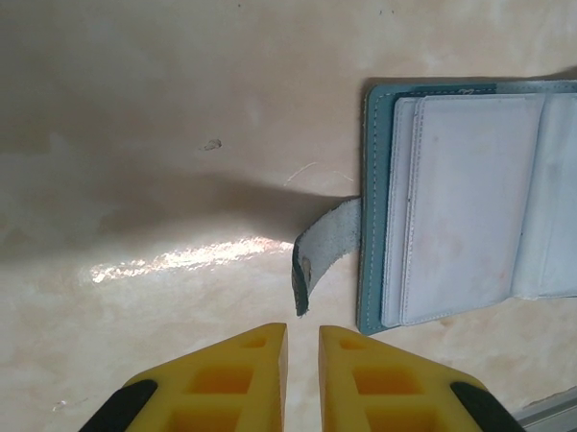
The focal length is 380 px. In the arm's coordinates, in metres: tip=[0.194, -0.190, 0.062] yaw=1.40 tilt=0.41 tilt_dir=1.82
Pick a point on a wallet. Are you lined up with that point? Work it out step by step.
Wallet: pixel (485, 205)
Where the gripper would land: (253, 260)
Error right in the picture ≈ 0.097 m
Error up in the picture ≈ 0.014 m
Picture right, in the arm's axes = (cos(yaw), sin(yaw)) = (cos(1.40), sin(1.40)) = (0.170, 0.985)
Picture up, in the arm's axes = (-sin(yaw), cos(yaw)) = (-0.985, 0.170)
Move = error right × picture right + error up × picture up = 0.097 × (0.170, 0.985) + 0.014 × (-0.985, 0.170) = (0.003, 0.098) m
Goal = tip + move = (0.194, -0.190) + (0.003, 0.098) = (0.197, -0.092) m
Distance to move = √(0.003² + 0.098²) = 0.098 m
Lined up (within 0.02 m)? 0.098 ≥ 0.02, so no
